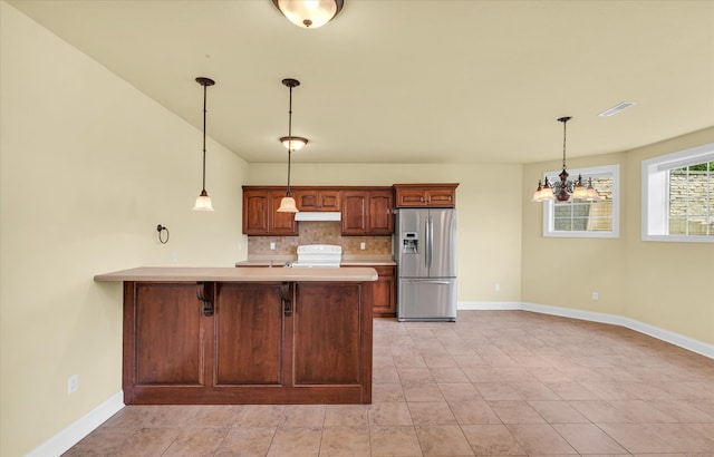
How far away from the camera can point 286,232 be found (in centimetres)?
549

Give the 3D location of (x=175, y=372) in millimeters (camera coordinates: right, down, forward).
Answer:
(-1492, 1189, 2611)

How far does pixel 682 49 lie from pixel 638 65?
0.23 metres

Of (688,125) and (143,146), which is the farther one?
(688,125)

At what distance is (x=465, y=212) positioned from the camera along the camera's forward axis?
5727 millimetres

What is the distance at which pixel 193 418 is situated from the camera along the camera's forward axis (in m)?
2.44

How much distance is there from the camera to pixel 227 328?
2.63 meters

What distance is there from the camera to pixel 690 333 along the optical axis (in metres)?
3.90

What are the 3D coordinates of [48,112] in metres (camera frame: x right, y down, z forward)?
(-1.89, -0.71, 1.94)

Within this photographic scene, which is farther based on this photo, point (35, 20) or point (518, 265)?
point (518, 265)

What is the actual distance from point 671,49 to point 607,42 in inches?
18.9

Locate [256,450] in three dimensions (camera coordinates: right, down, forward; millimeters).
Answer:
(-662, 1459, 2080)

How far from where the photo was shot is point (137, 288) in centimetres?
258

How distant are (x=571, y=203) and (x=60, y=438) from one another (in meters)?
6.55

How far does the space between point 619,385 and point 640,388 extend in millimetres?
156

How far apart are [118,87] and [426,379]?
3.68 metres

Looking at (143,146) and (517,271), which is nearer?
(143,146)

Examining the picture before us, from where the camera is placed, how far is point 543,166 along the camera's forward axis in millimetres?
5441

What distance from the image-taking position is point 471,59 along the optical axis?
7.36ft

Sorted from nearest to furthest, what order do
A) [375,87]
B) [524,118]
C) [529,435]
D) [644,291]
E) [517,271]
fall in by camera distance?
[529,435]
[375,87]
[524,118]
[644,291]
[517,271]

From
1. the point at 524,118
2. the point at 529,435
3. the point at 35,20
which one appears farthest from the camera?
the point at 524,118

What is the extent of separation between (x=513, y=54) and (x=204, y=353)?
3.25m

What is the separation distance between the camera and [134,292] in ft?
8.43
